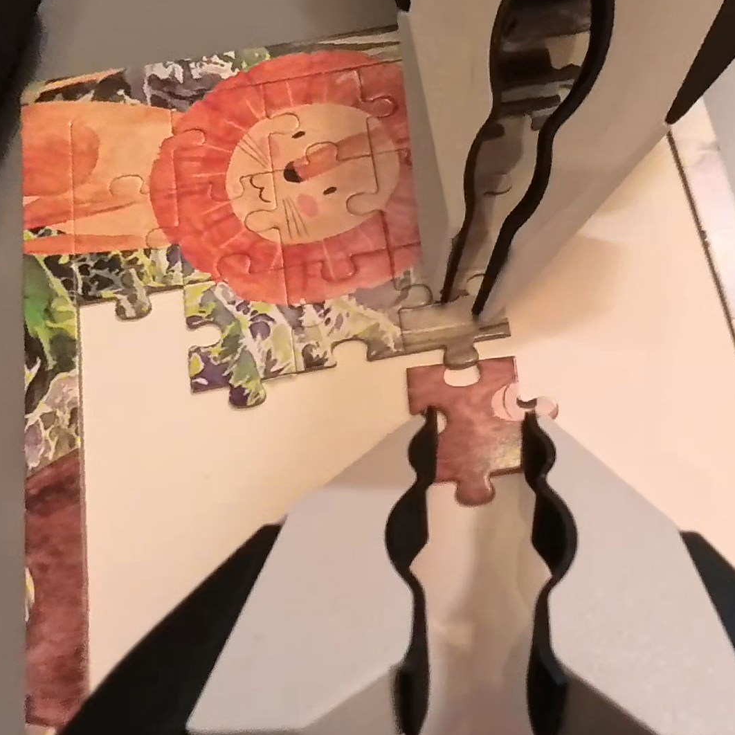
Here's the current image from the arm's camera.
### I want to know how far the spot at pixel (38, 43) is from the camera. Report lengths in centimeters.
Approx. 24.3 centimeters.

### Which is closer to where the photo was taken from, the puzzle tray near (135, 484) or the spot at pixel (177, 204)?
The puzzle tray near (135, 484).

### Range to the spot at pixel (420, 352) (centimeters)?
Approx. 16.8 centimeters.

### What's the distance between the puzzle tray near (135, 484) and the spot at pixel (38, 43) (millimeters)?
Approx. 164 millimeters.

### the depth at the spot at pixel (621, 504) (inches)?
Approx. 3.5 inches.

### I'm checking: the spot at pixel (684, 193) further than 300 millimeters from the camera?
No.

